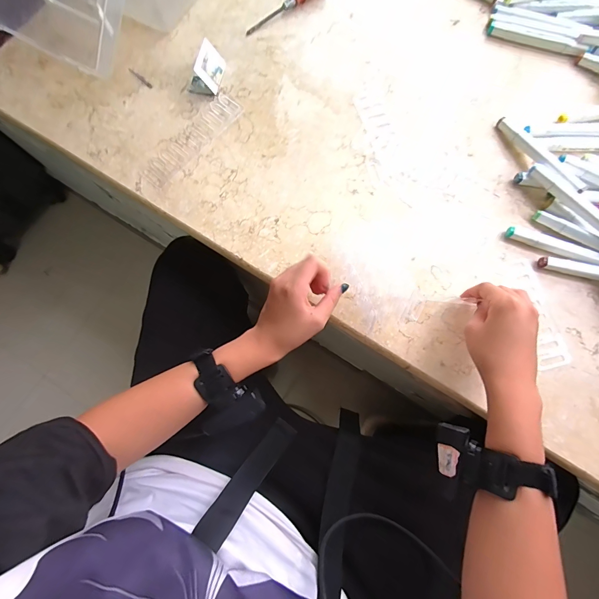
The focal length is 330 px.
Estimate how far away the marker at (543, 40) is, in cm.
50.7
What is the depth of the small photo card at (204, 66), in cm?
48.9
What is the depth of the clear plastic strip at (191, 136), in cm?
48.0
